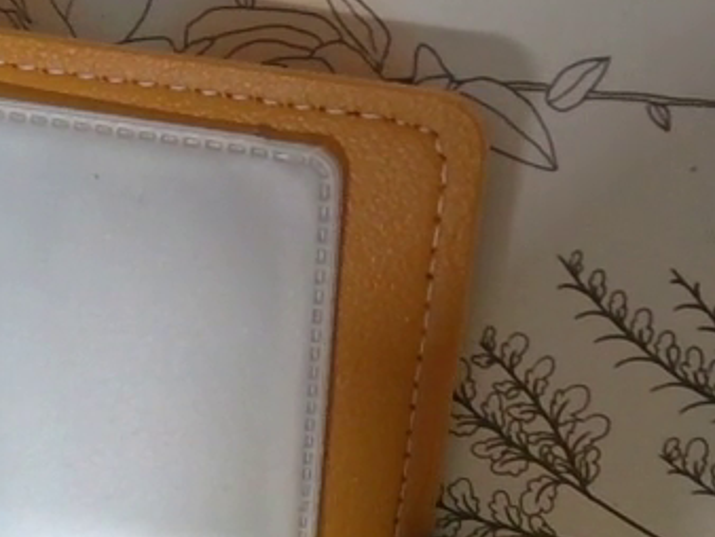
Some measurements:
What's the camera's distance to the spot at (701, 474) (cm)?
8.2 cm

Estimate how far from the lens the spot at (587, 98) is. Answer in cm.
7.4 cm

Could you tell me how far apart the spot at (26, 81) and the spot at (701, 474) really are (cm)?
7.8 cm

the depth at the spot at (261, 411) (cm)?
8.8 cm

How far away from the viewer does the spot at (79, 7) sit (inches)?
3.3 in

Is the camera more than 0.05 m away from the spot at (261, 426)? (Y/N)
Y

